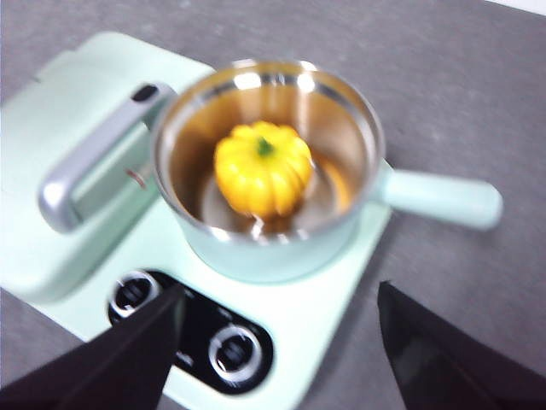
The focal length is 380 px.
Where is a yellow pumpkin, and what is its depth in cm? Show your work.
Pixel: (262, 169)
Opposite edges: (213, 161), (309, 179)
Size in the image = √((309 − 213)² + (179 − 161)²) = 98 px
True size ≈ 7.7 cm
Distance from the camera = focal length × true size ÷ size in the image = 380 × 7.7 ÷ 98 = 29.9 cm
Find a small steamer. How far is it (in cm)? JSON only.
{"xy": [264, 247], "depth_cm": 23.0}
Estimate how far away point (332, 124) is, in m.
0.304
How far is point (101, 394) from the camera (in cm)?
7.7
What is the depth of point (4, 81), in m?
0.503
